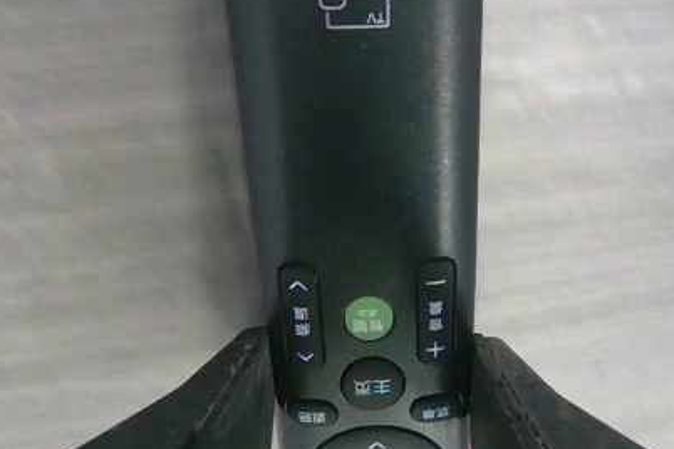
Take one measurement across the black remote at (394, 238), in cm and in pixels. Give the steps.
Physical size: about 3.8 cm
Edges: (257, 244), (475, 236)
Size in pixels = sqrt((475 - 257)^2 + (244 - 236)^2) = 218 px
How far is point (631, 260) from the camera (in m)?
0.160
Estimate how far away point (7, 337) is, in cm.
14.2
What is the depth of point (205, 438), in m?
0.092
